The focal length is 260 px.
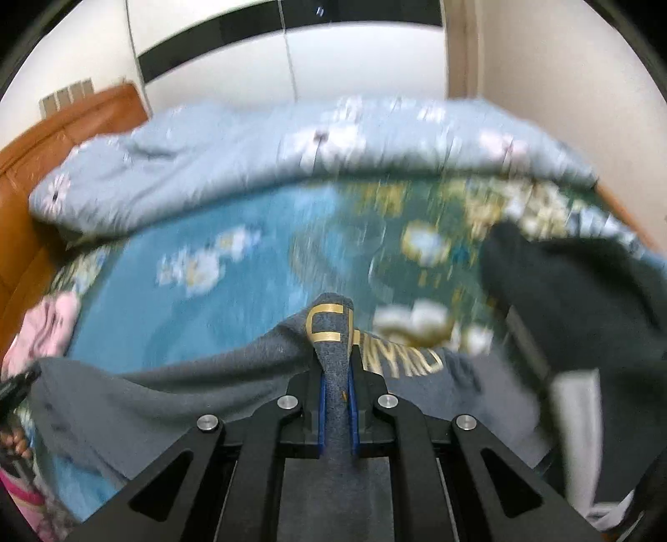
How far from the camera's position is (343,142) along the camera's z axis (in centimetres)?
48.1

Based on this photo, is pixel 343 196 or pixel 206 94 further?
pixel 206 94

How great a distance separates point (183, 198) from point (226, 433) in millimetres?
614

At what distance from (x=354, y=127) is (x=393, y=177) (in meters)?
0.163

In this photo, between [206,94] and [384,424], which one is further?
[206,94]

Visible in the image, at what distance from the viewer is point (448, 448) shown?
0.194ft

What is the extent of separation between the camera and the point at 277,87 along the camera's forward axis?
1.253 metres

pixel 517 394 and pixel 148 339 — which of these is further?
pixel 148 339

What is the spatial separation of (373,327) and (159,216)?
23.30 inches

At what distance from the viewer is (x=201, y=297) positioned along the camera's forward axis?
0.349m

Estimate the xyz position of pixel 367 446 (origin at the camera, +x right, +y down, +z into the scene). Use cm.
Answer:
(1.0, 4.5, 6.2)

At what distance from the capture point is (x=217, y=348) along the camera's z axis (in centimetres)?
28.6

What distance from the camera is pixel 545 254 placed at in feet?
0.819

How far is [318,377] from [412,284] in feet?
0.784

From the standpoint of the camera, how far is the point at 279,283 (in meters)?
0.342

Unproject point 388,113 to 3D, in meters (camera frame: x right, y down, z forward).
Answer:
(0.164, -0.513, 0.618)

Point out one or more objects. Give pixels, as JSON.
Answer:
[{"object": "grey sweater", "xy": [175, 400]}]

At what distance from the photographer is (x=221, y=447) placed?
0.189ft
